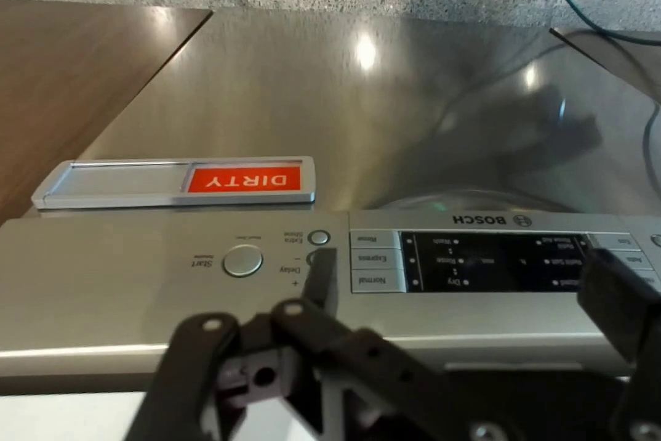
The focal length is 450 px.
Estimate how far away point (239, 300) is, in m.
0.226
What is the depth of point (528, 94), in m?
0.530
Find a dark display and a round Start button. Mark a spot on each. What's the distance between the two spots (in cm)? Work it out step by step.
Dark display: pixel (492, 262), depth ≈ 25.8 cm
Round Start button: pixel (242, 261), depth ≈ 24.3 cm
Offset across the image ≈ 13.9 cm
Depth offset = 25.8 − 24.3 = 1.5 cm
Distance = √(offset across the image² + depth offset²) = √(13.9² + 1.5²) = 14.0 cm
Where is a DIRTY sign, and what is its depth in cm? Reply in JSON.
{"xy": [245, 181], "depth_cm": 31.1}
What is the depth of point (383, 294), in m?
0.235
